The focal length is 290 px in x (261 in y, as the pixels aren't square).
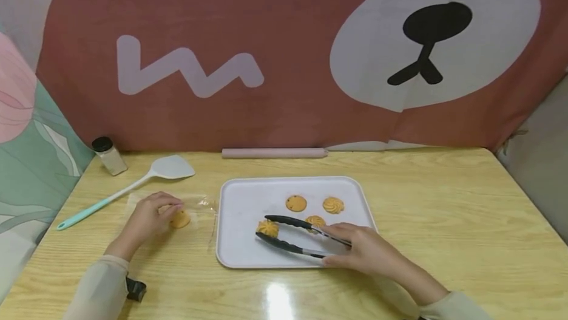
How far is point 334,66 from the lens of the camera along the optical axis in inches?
22.63

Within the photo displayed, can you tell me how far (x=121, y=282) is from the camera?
1.300 feet

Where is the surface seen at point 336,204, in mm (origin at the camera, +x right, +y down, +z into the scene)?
(106, 102, 619)

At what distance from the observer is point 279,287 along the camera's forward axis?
49.8 centimetres

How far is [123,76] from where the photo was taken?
0.526 metres

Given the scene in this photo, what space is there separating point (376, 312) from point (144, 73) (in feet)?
2.027

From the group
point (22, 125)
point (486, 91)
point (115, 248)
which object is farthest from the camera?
point (486, 91)

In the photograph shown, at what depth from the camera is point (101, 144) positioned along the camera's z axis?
591mm

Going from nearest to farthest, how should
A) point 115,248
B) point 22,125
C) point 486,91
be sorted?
1. point 115,248
2. point 22,125
3. point 486,91

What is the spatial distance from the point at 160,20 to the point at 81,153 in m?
0.424

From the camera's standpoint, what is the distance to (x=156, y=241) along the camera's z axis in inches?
21.13

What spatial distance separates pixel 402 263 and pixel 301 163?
34.2 cm

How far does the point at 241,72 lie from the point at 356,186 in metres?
0.364

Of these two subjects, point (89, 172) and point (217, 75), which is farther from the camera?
point (89, 172)

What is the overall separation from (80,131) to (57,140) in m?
0.063

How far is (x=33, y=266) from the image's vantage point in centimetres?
49.0

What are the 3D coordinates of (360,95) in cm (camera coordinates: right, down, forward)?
(15.8, -15.1, 63.0)

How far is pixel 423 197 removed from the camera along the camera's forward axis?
666mm

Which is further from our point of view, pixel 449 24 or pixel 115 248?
pixel 449 24

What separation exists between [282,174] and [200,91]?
11.16 inches

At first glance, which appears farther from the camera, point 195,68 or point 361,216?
point 361,216

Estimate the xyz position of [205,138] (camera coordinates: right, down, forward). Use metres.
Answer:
(-0.186, -0.057, 0.663)

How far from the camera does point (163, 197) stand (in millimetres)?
511
